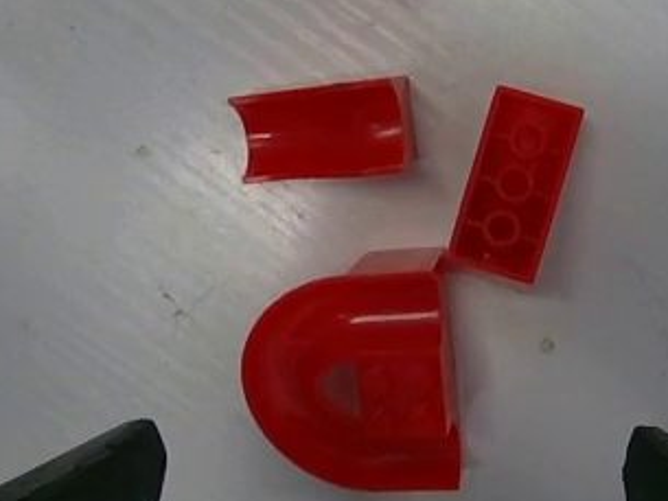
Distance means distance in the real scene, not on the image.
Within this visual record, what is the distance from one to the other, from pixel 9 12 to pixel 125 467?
91 millimetres

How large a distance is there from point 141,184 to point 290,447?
59mm

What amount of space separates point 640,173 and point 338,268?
0.059m

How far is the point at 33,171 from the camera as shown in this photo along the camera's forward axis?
0.180 metres

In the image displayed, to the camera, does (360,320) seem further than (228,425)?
No

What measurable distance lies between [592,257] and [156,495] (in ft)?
0.293

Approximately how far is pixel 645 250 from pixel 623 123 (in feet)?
0.077

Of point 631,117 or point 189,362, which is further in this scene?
point 189,362

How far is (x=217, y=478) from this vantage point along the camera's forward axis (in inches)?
7.36

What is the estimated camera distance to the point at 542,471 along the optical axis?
0.169 metres

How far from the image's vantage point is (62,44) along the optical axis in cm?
17.2

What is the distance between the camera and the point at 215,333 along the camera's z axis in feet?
0.587

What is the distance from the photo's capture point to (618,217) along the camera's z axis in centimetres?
15.5

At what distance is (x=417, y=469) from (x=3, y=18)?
116 mm

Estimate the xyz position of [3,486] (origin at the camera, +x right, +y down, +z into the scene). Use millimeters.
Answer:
(-43, 31, 114)

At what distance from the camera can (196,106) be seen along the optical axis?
0.554ft

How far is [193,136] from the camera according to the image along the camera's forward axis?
0.170m

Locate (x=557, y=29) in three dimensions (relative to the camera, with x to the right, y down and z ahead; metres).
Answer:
(0.039, -0.038, 0.150)

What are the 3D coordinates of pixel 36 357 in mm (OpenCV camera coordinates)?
(-64, 23, 190)

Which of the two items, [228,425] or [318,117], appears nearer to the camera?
[318,117]

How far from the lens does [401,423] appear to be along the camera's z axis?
0.156 m
